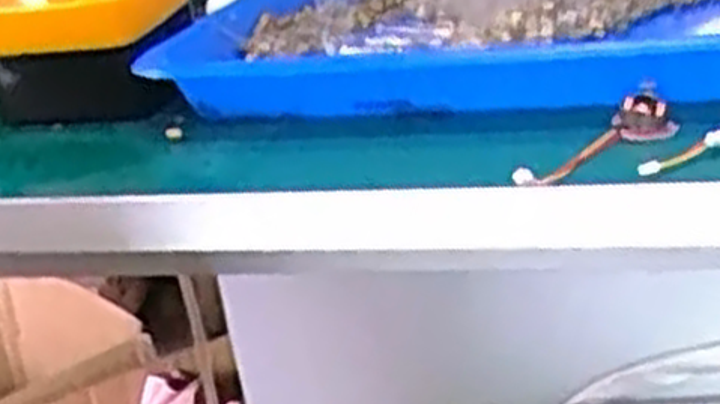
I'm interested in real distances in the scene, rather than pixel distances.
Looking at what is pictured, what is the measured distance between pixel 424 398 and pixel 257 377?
135mm

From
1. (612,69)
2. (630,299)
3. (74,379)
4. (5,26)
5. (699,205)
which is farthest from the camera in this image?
(74,379)

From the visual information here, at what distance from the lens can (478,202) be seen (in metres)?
0.362

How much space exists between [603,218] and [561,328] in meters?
0.415

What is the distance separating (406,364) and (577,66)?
458 mm

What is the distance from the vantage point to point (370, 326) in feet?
2.742

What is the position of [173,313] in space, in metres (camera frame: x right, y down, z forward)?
(-0.202, 0.121, 1.334)

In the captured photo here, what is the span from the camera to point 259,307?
2.873 ft

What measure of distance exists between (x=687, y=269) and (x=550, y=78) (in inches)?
11.85

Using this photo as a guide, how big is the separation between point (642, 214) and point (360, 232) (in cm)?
9.2

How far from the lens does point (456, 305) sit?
0.790 metres

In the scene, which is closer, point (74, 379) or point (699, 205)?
point (699, 205)

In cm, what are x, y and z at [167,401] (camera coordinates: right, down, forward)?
(-19.9, 20.8, 127.4)

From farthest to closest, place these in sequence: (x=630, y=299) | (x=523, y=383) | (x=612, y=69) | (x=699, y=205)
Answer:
(x=523, y=383) → (x=630, y=299) → (x=612, y=69) → (x=699, y=205)

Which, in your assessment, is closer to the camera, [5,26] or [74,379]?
[5,26]

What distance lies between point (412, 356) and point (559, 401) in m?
0.108

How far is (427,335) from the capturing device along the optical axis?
0.812m

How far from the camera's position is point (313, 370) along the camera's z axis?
0.873 metres

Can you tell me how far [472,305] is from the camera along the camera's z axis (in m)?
0.783

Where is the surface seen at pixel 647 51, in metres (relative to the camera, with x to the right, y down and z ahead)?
(0.095, -0.050, 0.392)

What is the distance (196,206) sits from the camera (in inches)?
15.98

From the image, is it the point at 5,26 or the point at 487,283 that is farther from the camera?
the point at 487,283

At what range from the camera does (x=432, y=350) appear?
2.675 feet
